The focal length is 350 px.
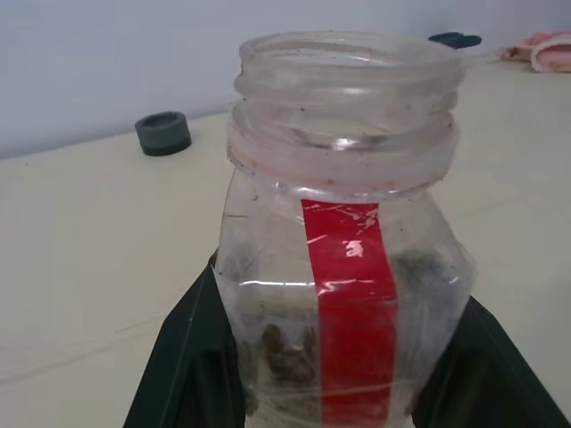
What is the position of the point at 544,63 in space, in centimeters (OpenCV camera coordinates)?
(45.2, -26.7, 60.7)

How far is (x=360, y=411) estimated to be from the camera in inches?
2.56

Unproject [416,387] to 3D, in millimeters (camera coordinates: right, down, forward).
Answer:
(25, 32, 66)

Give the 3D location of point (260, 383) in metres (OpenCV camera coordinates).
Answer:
(-0.005, 0.031, 0.065)

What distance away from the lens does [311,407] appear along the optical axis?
0.065 meters

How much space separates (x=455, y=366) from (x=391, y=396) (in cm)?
1.3

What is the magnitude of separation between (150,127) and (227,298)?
1.368 ft

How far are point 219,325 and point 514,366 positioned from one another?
52 mm

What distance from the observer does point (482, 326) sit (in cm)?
6.7

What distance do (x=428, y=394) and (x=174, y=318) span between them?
5.1 cm

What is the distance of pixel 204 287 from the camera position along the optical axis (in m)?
0.072

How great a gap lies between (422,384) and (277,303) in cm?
3.2

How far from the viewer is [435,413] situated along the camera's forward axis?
6.6cm

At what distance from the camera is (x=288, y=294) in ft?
0.207

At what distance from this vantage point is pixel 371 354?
0.061 m

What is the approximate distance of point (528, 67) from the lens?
0.644 meters

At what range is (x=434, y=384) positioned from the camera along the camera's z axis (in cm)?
6.6
